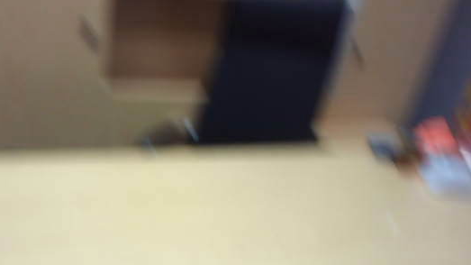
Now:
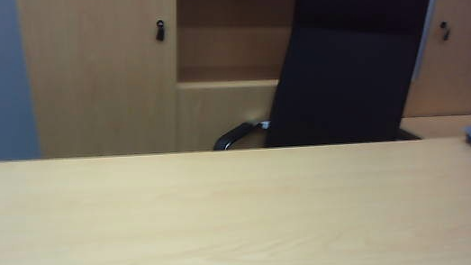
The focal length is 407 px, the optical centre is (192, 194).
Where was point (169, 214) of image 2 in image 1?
[91, 222]
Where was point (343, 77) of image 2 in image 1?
[266, 93]
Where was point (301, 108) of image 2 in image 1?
[227, 119]
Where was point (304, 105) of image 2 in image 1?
[231, 116]
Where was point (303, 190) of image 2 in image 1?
[225, 200]
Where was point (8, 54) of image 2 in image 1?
out of view
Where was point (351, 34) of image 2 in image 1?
[274, 53]
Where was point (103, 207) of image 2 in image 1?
[19, 213]
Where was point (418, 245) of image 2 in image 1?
[325, 253]
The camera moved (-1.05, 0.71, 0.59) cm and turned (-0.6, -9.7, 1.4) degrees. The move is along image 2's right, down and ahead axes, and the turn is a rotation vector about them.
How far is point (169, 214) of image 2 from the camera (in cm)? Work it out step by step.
Same point in image 1: (91, 222)
Lens distortion: small
Without the rotation = (91, 222) rotated by (0.6, 9.7, -1.4) degrees = (163, 219)
Shift in x = 163 - 169 = -6 px, too small to triangulate
Depth: about 70.1 cm
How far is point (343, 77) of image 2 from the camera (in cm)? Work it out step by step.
Same point in image 1: (266, 93)
Lens distortion: small
Without the rotation = (266, 93) rotated by (0.6, 9.7, -1.4) degrees = (338, 81)
Shift in x = 338 - 343 = -5 px, too small to triangulate
Depth: about 133.9 cm
